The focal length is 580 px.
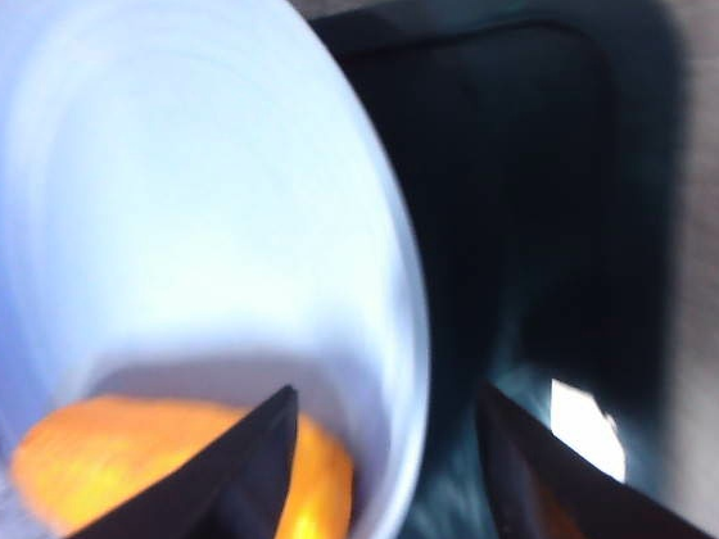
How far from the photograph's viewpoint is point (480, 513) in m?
0.151

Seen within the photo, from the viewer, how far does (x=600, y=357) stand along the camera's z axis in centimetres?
12.6

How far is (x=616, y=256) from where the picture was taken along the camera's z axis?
121mm

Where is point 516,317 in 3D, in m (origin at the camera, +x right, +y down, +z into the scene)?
(0.037, 0.011, 0.135)

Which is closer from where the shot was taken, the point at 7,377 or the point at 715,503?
the point at 715,503

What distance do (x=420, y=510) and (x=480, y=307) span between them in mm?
63

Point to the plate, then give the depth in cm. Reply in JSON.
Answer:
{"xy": [406, 343], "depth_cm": 14.2}

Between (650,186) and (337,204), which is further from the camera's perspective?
(337,204)

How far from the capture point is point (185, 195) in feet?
0.588

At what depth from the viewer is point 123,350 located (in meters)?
0.211

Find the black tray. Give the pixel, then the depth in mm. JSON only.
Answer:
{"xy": [542, 188], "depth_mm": 127}

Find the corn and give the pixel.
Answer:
[154, 475]

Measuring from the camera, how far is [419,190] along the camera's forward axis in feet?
0.471

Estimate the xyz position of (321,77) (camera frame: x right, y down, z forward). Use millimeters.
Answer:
(-9, -47, 141)

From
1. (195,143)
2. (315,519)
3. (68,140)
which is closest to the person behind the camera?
(315,519)

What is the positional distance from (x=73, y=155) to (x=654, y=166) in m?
0.181

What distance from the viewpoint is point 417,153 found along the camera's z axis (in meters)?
0.142

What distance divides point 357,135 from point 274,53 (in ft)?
0.101

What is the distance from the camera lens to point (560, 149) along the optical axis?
4.86 inches

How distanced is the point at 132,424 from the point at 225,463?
96 mm
